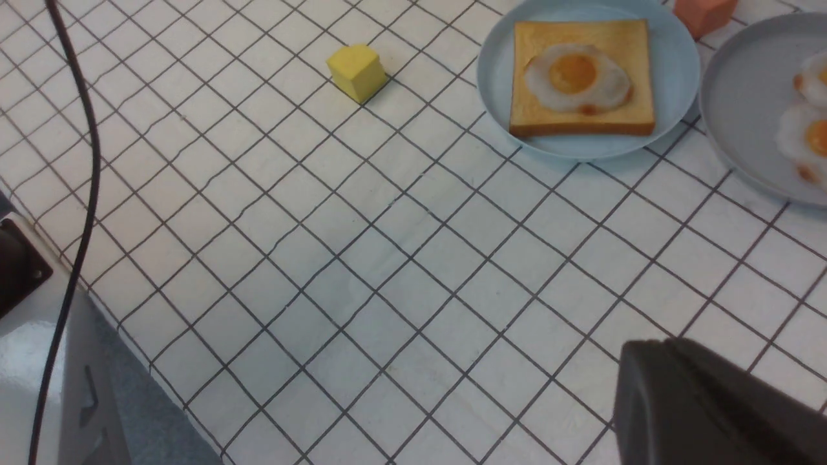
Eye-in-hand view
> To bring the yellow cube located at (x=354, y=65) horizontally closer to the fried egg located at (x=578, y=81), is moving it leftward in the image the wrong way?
yes
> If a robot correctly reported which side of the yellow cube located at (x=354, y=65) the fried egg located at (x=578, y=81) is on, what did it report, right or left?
right
